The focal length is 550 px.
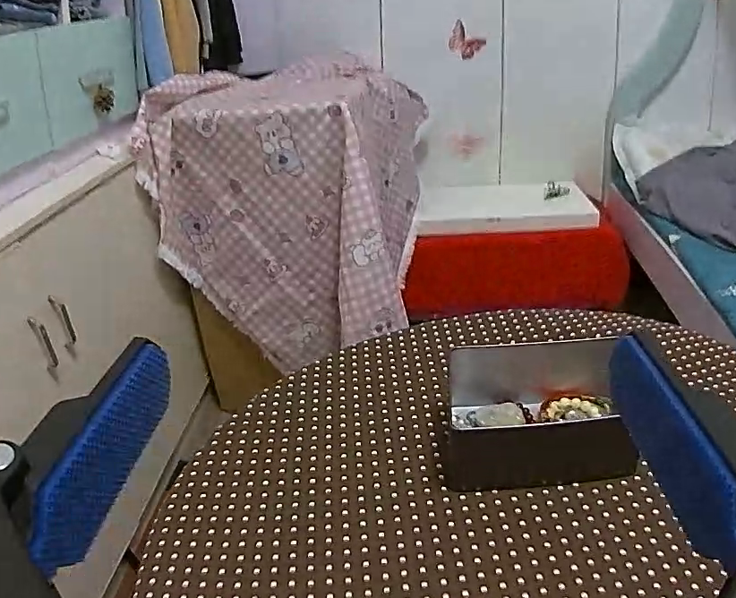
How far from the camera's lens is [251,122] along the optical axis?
106.4cm

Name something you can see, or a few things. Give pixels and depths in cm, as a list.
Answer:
- tin (532, 436): 34.4 cm

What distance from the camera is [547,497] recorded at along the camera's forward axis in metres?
0.365

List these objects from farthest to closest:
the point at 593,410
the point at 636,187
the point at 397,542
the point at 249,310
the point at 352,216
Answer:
the point at 636,187
the point at 249,310
the point at 352,216
the point at 593,410
the point at 397,542

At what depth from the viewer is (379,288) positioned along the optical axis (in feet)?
3.702

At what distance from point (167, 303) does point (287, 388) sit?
83.1 centimetres

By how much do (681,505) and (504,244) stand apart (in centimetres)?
151.8

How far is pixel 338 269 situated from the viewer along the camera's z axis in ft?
3.874

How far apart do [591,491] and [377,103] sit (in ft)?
3.810

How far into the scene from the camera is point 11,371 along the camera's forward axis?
0.705 meters

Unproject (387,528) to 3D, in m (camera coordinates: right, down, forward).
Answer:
(0.012, 0.160, 0.359)

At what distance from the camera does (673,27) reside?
145.0 centimetres

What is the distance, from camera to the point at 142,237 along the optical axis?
1.102 metres

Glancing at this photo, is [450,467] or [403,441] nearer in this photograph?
[450,467]

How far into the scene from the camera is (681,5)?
1407mm

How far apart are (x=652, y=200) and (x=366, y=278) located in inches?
34.83

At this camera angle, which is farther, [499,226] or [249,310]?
[499,226]

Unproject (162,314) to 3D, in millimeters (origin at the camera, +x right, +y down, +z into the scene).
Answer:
(-466, 49, 1206)
